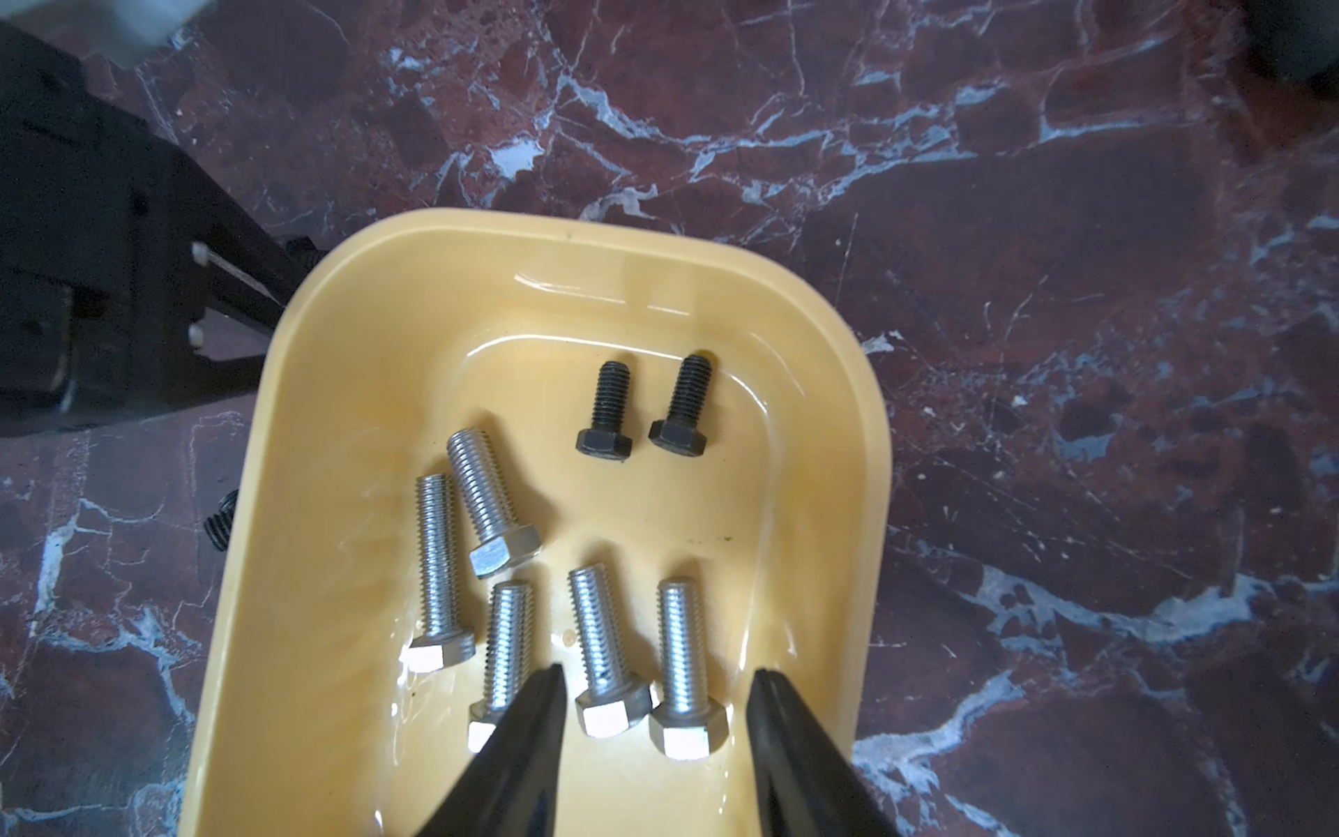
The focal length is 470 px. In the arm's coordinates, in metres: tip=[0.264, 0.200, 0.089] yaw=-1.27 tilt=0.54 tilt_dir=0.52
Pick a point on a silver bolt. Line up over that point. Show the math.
Silver bolt: at (509, 542)
Spot straight below the gripper: (681, 592)
Offset right in the image ≈ -0.058 m
Offset up in the image ≈ 0.016 m
Image right, in the arm's axes = (cos(yaw), sin(yaw)) = (cos(-1.27), sin(-1.27)) = (0.296, -0.955)
Image up, in the arm's axes = (-sin(yaw), cos(yaw)) = (0.955, 0.296)
Move = offset right · image right + offset up · image up = -0.058 · (0.296, -0.955) + 0.016 · (0.955, 0.296) = (-0.002, 0.060) m
New position = tip + move = (0.264, 0.200) + (-0.002, 0.060) = (0.262, 0.260) m
Length of the move = √((-0.002)² + 0.060²) = 0.060 m
Lined up already (within 0.02 m)? 0.060 ≥ 0.02, so no
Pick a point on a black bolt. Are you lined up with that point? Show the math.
Black bolt: at (602, 440)
Spot straight below the gripper: (681, 592)
Offset right in the image ≈ -0.027 m
Offset up in the image ≈ 0.048 m
Image right, in the arm's axes = (cos(yaw), sin(yaw)) = (cos(-1.27), sin(-1.27)) = (0.296, -0.955)
Image up, in the arm's axes = (-sin(yaw), cos(yaw)) = (0.955, 0.296)
Move = offset right · image right + offset up · image up = -0.027 · (0.296, -0.955) + 0.048 · (0.955, 0.296) = (0.038, 0.040) m
New position = tip + move = (0.264, 0.200) + (0.038, 0.040) = (0.302, 0.240) m
Length of the move = √(0.038² + 0.040²) = 0.055 m
Lined up (within 0.02 m)? 0.055 ≥ 0.02, so no
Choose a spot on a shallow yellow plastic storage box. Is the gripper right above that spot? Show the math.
Shallow yellow plastic storage box: at (462, 318)
Spot straight below the gripper: (681, 592)
Offset right in the image ≈ -0.080 m
Offset up in the image ≈ 0.090 m
Image right, in the arm's axes = (cos(yaw), sin(yaw)) = (cos(-1.27), sin(-1.27)) = (0.296, -0.955)
Image up, in the arm's axes = (-sin(yaw), cos(yaw)) = (0.955, 0.296)
Move = offset right · image right + offset up · image up = -0.080 · (0.296, -0.955) + 0.090 · (0.955, 0.296) = (0.062, 0.103) m
New position = tip + move = (0.264, 0.200) + (0.062, 0.103) = (0.326, 0.303) m
Length of the move = √(0.062² + 0.103²) = 0.120 m
Lined up (within 0.02 m)? 0.120 ≥ 0.02, so no
